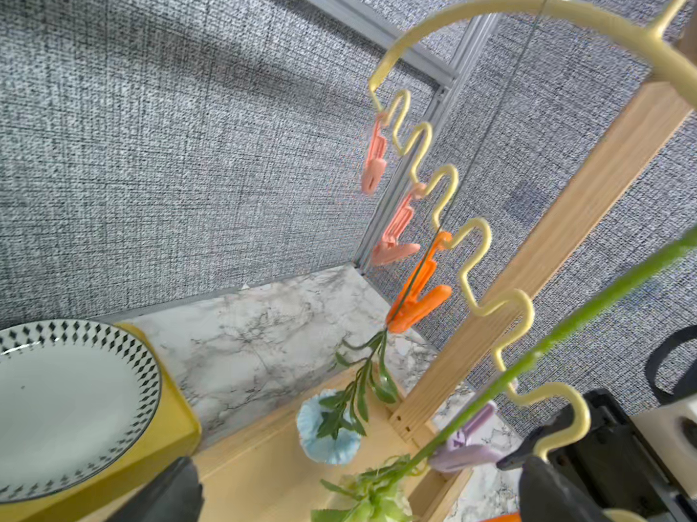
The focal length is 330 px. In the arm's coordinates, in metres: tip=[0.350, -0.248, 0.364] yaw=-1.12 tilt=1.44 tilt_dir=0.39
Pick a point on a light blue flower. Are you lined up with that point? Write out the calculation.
Light blue flower: pixel (333, 456)
Spot straight below the gripper: below the picture
Gap right in the picture ≈ 0.070 m
Gap up in the picture ≈ 0.116 m
Picture right, in the arm's axes = (cos(yaw), sin(yaw)) = (cos(-1.12), sin(-1.12)) = (0.436, -0.900)
Picture up, in the arm's axes = (-sin(yaw), cos(yaw)) = (0.900, 0.436)
Move = gap right * picture right + gap up * picture up = 0.070 * (0.436, -0.900) + 0.116 * (0.900, 0.436) = (0.135, -0.012) m
Target = tip + move = (0.350, -0.248) + (0.135, -0.012) = (0.485, -0.260) m
Length of the move = sqrt(0.135^2 + (-0.012)^2) = 0.136 m
Lined up (within 0.02 m)? 0.136 >= 0.02, so no
